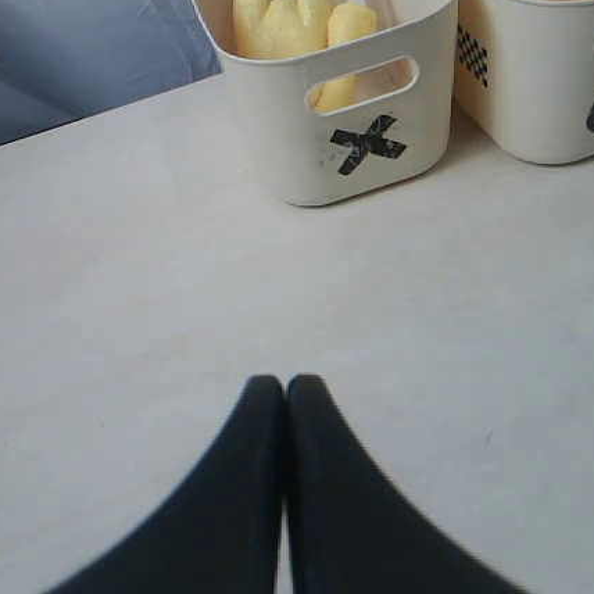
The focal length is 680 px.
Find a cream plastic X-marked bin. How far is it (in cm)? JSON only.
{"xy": [311, 157], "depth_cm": 49.8}
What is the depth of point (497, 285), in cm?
46.2
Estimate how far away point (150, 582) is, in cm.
6.0
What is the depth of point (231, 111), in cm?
66.1
